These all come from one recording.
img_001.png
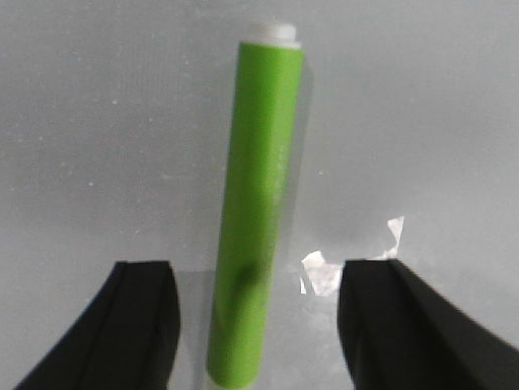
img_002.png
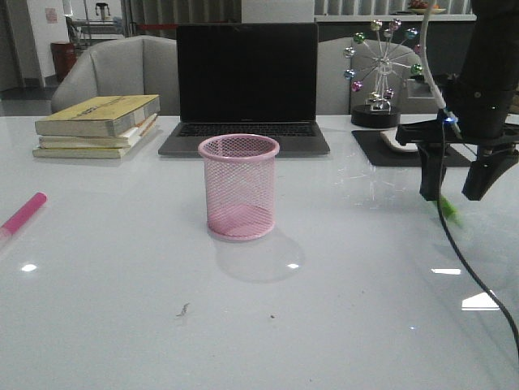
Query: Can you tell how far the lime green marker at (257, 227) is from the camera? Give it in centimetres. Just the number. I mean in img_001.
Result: 12.2
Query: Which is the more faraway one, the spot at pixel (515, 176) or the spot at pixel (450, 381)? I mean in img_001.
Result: spot at pixel (515, 176)
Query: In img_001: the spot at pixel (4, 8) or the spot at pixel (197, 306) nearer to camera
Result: spot at pixel (4, 8)
